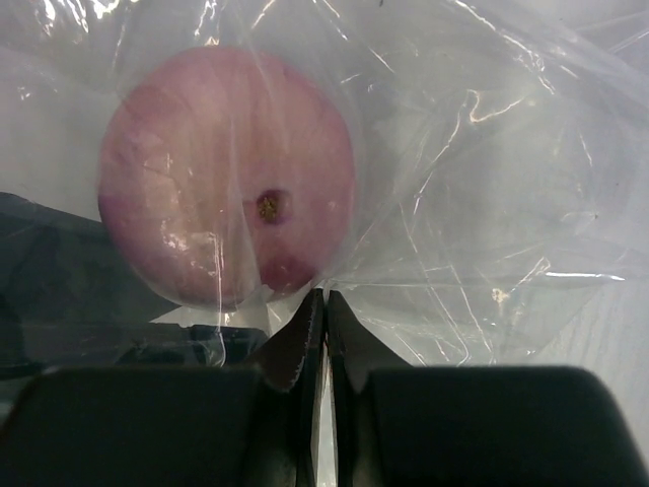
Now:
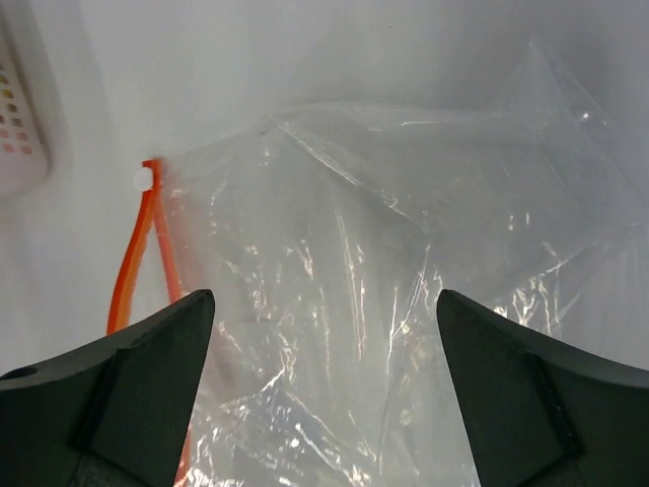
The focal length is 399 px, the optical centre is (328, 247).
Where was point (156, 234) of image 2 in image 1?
hidden
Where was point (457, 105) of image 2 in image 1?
out of view
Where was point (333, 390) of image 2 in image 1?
hidden
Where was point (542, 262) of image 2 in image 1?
out of view
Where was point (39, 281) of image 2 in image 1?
out of view
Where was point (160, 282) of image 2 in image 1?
hidden
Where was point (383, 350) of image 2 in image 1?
hidden
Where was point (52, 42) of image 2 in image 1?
out of view
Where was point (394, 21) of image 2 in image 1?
out of view
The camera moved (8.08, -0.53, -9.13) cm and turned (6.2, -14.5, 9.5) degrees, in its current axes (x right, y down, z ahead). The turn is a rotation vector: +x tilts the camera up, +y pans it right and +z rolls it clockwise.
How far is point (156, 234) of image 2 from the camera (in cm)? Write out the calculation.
Match in image 1: hidden, so can't triangulate
Estimated depth: about 27.7 cm
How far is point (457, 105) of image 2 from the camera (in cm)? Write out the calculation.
Match in image 1: out of view, so can't triangulate
Estimated depth: about 18.3 cm
